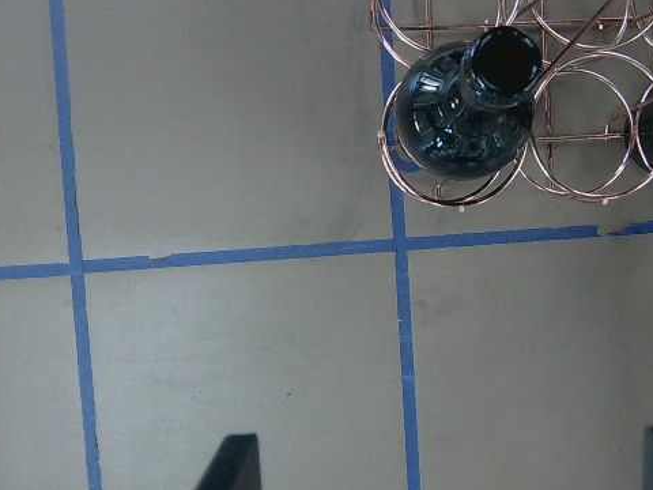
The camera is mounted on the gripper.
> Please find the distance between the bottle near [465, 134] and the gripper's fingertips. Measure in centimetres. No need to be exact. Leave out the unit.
18
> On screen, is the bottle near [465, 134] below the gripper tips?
no
